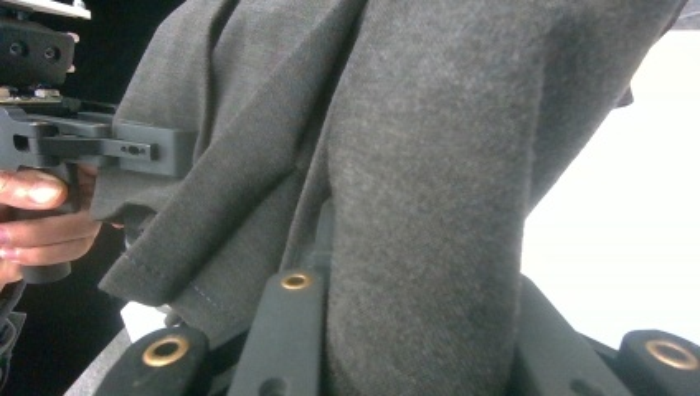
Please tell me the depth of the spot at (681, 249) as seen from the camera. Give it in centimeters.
approximately 23.3 cm
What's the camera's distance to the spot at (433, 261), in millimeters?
approximately 60 mm
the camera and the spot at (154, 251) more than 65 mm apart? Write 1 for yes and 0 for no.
1
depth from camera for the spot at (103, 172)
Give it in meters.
approximately 0.172 m
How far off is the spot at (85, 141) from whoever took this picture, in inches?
approximately 6.2 in
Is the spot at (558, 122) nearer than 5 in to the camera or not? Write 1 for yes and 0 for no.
1
